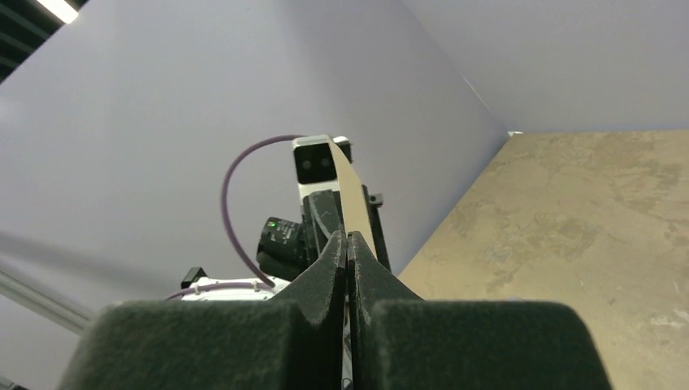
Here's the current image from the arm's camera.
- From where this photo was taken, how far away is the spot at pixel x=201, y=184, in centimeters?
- Around 80.5 cm.
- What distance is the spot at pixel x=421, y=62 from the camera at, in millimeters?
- Looks like 902 mm.
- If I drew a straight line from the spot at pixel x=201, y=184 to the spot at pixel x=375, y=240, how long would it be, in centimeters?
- Just about 61.0 cm.
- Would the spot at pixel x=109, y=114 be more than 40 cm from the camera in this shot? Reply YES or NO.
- YES.
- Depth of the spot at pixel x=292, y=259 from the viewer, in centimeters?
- 39.2 cm or so.
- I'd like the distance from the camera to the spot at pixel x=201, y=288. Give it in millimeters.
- About 501 mm.
